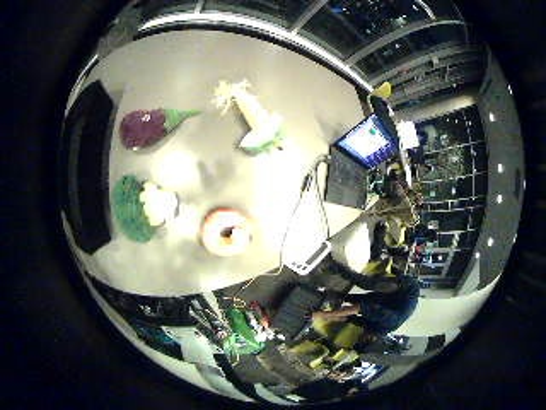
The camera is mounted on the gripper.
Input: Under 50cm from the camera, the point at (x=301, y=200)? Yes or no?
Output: Yes
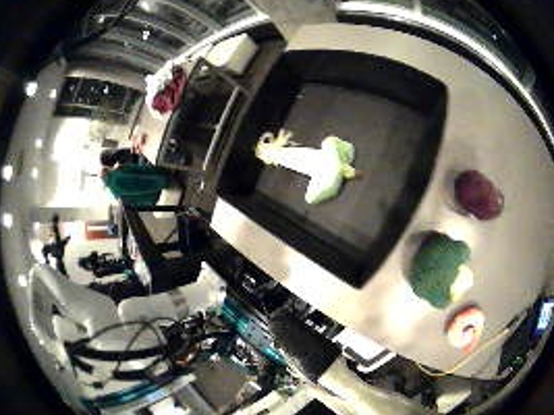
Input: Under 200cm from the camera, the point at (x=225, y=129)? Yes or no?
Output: Yes
